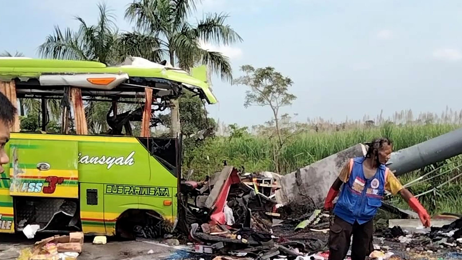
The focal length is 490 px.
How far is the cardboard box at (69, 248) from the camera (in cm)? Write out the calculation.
Edges: (56, 246), (82, 248)
Actual span ≈ 37.1 cm
Span in pixels = √((82 − 56)² + (248 − 246)²) = 26 px
Distance = focal length × actual span / span in pixels = 490 × 37.1 / 26 = 699.2 cm
